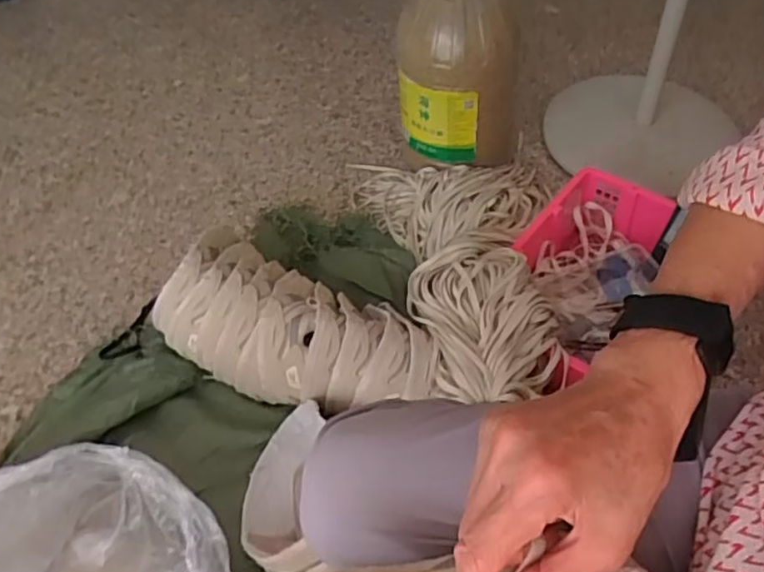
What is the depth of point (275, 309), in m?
0.82
